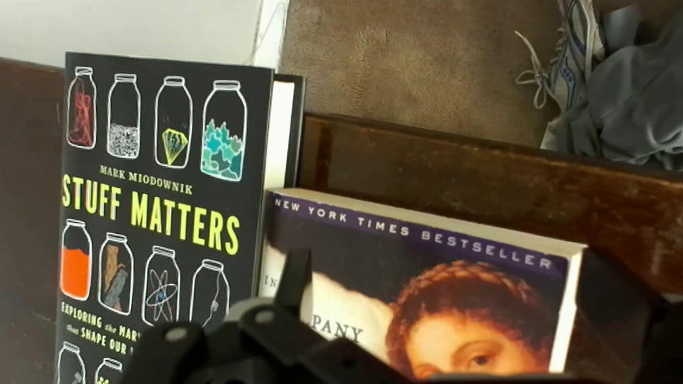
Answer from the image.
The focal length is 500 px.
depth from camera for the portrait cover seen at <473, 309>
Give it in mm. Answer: ~184 millimeters
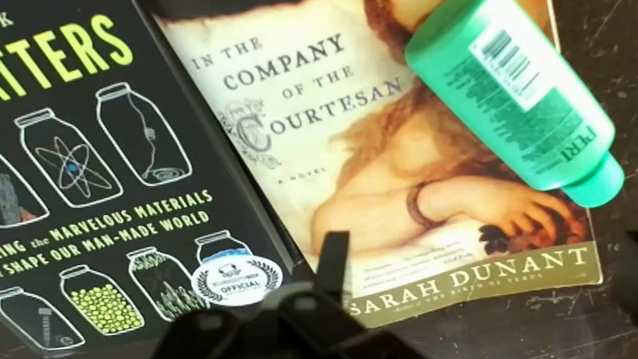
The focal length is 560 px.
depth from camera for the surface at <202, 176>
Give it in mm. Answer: ~235 millimeters
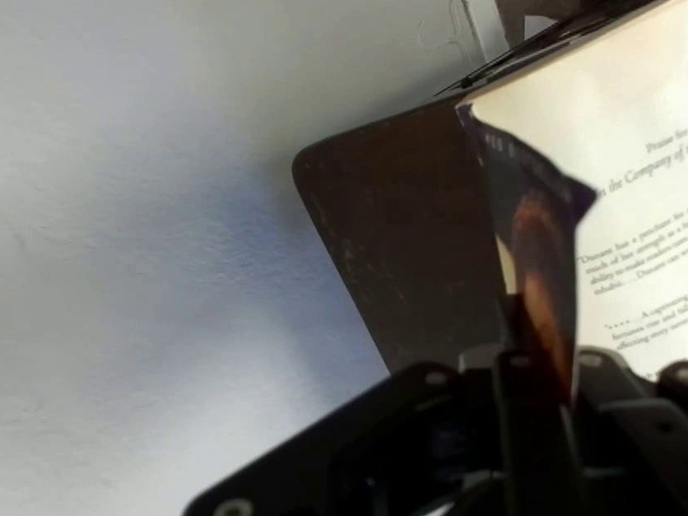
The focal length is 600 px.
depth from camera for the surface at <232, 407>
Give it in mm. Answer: ~747 millimeters
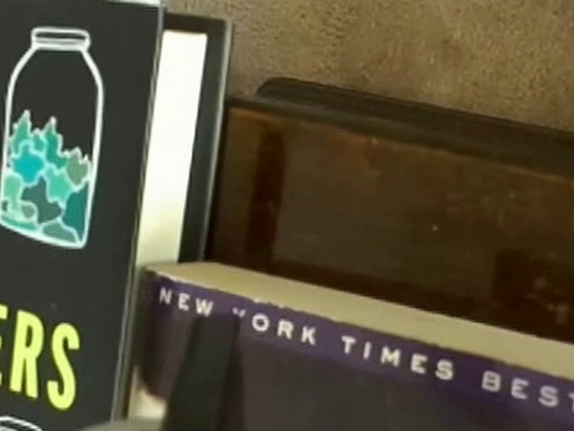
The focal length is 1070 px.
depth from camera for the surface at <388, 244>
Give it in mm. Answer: ~222 millimeters
